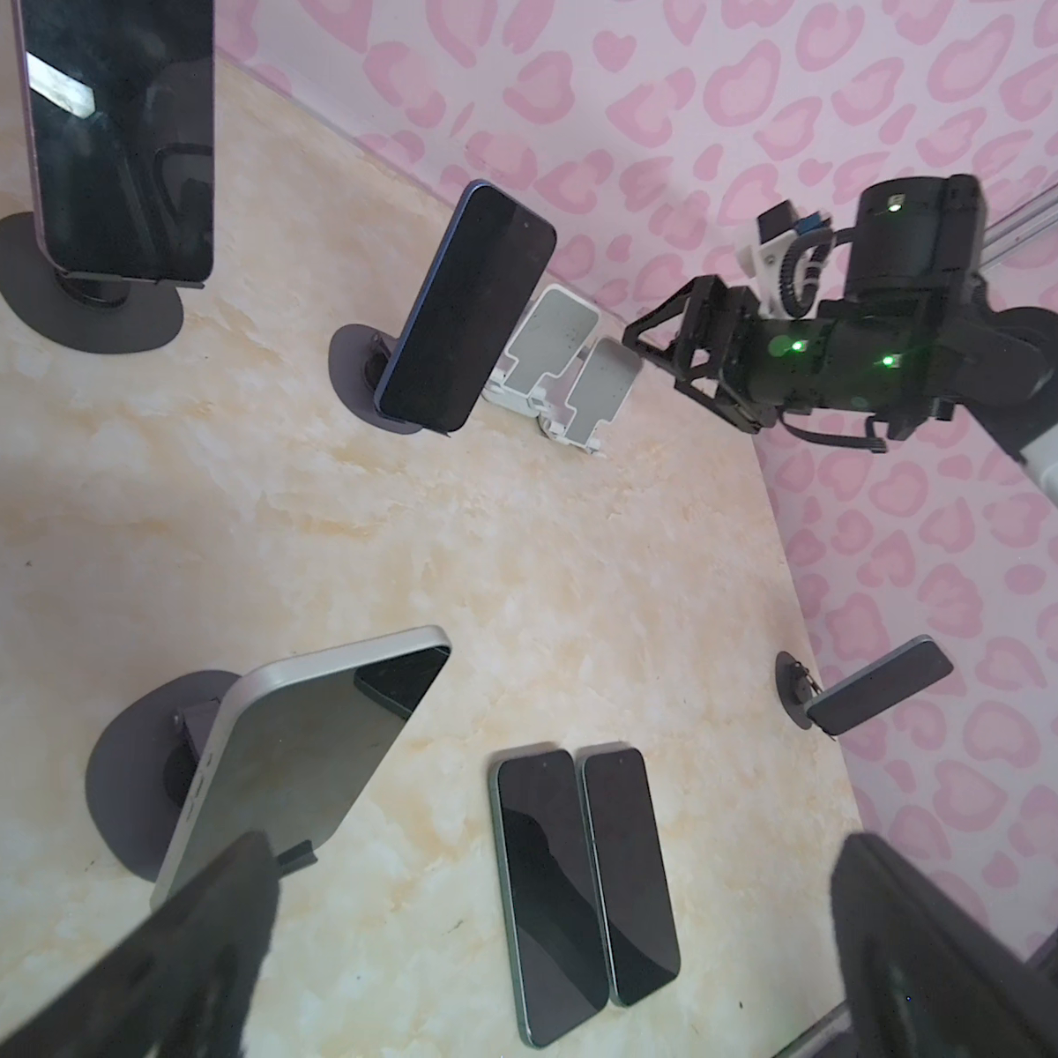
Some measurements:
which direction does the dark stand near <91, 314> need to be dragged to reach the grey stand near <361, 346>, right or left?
Right.
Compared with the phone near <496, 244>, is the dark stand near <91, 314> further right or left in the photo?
Left.
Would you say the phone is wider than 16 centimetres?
No.
